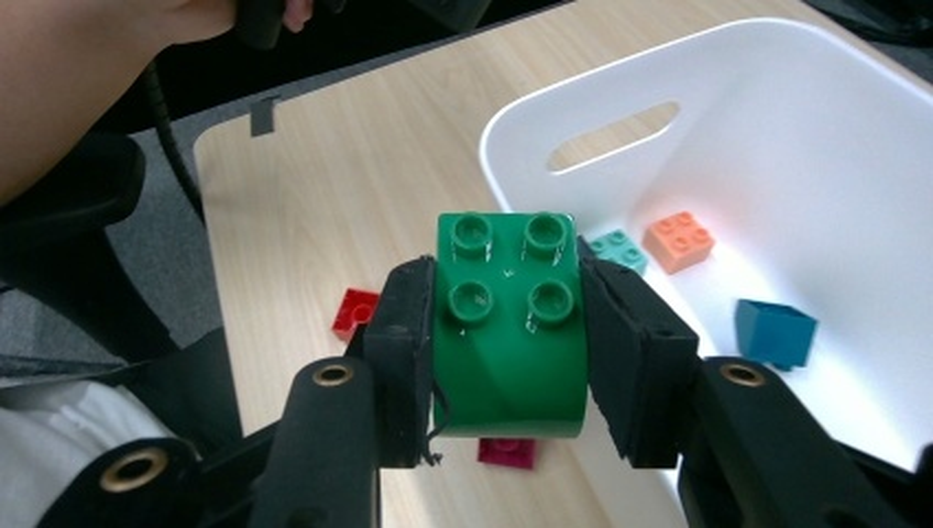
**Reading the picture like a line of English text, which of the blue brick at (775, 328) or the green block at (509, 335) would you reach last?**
the blue brick

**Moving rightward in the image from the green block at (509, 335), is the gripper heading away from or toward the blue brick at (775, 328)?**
toward

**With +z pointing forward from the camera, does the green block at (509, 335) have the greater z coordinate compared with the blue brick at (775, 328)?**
no

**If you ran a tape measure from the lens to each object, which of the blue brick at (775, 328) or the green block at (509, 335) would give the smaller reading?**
the green block

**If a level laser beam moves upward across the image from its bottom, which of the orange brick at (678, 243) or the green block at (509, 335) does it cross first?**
the green block

